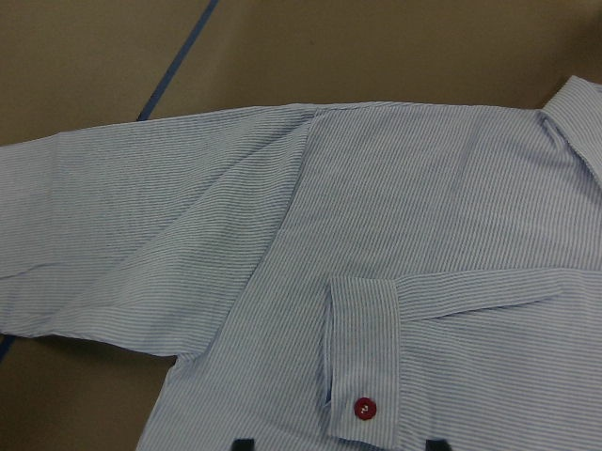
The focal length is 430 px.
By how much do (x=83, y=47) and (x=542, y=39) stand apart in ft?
1.431

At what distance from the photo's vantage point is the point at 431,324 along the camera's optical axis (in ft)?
0.928

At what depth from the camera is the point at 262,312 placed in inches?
11.89

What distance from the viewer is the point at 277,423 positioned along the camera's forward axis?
27.2 cm

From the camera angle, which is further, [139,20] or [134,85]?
[139,20]

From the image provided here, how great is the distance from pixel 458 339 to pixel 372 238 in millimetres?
89

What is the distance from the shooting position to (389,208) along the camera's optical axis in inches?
12.68

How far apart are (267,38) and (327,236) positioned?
0.215 m

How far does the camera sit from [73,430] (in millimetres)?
292

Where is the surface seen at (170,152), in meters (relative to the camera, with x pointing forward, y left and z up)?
(0.374, 0.113, 0.062)

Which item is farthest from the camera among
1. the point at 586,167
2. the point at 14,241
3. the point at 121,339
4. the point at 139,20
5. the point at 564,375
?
the point at 139,20

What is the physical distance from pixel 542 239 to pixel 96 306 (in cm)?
31.7

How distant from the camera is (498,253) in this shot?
0.298 metres

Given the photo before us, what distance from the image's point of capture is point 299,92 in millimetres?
382

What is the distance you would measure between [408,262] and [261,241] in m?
0.108

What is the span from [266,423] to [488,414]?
0.439ft

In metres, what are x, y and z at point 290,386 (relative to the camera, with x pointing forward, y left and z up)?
(0.280, 0.008, -0.105)

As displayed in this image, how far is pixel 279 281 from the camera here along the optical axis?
31.0 centimetres

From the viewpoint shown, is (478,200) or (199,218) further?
(199,218)

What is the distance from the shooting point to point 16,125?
1.364ft

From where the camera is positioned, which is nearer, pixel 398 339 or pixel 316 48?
pixel 398 339

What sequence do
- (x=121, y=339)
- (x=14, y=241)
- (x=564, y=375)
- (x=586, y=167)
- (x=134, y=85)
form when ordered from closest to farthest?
1. (x=564, y=375)
2. (x=121, y=339)
3. (x=586, y=167)
4. (x=14, y=241)
5. (x=134, y=85)

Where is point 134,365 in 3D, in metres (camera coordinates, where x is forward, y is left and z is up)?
(0.307, 0.118, -0.099)
